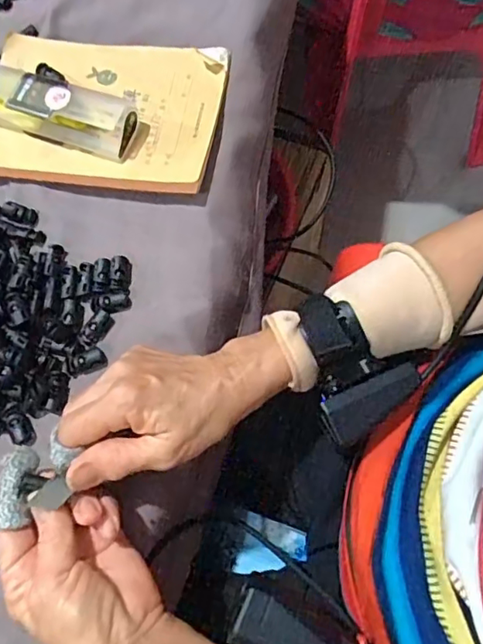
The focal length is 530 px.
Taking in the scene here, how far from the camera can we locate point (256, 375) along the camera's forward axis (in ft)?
1.099

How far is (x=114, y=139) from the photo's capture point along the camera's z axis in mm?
422

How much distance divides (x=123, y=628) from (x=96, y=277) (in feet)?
0.743

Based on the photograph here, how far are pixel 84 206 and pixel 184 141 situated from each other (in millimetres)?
97

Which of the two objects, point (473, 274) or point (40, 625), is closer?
point (40, 625)

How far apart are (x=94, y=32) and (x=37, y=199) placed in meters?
0.174

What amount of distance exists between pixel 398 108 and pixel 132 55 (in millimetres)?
767

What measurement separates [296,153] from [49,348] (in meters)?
0.415

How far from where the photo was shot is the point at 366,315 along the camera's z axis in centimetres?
34.4

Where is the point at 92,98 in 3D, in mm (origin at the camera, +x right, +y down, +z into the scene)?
(-120, -182, 408)

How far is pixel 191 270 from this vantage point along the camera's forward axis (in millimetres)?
407

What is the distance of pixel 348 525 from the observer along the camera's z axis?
365 mm

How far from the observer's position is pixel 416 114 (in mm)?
1083

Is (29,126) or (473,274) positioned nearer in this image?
(473,274)

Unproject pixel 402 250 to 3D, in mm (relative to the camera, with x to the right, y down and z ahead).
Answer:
(106, -51, 352)

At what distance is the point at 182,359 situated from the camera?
1.141 feet

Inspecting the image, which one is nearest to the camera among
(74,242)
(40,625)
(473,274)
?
(40,625)

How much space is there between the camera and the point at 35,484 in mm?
318

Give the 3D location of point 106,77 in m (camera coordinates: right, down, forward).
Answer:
(-0.120, -0.219, 0.447)

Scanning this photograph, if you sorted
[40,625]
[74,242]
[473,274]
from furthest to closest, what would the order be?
[74,242], [473,274], [40,625]

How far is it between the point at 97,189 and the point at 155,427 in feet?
0.685

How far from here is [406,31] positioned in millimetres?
707
